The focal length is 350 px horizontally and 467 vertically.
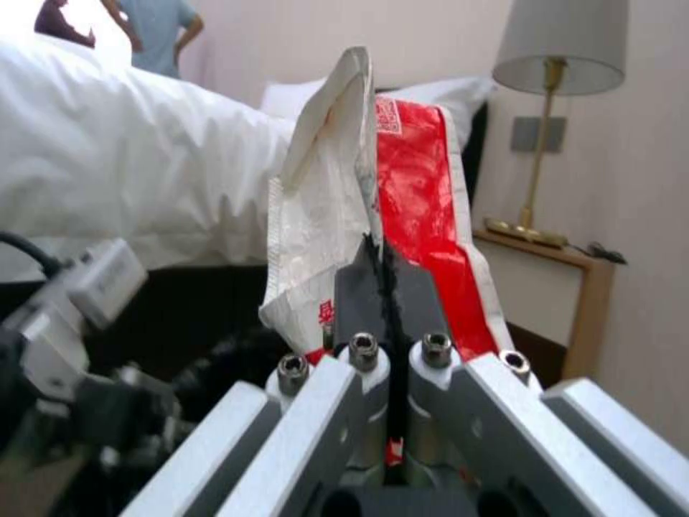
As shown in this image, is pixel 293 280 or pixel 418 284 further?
pixel 293 280

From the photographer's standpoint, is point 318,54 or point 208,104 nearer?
point 208,104

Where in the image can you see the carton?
[402, 193]

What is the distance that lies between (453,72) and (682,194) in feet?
2.739

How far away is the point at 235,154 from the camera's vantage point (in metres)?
0.618

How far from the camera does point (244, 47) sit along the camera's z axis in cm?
262.8

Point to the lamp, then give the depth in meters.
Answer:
(560, 50), 0.871 meters

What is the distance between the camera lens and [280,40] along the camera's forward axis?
2.313m

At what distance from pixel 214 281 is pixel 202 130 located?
0.748ft

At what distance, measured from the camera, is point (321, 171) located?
0.585 feet

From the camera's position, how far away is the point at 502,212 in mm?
1338

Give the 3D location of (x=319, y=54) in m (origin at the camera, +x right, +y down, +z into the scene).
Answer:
(-0.148, -0.909, 2.053)

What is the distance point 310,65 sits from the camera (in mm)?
2114

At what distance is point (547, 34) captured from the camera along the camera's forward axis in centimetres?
88.7

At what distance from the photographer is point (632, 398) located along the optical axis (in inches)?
40.67

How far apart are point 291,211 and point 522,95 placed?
4.542 ft

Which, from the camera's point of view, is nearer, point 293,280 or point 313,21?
point 293,280

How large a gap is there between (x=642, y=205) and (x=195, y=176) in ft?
4.082

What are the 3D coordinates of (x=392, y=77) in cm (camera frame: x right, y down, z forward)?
(23.5, -66.5, 169.3)
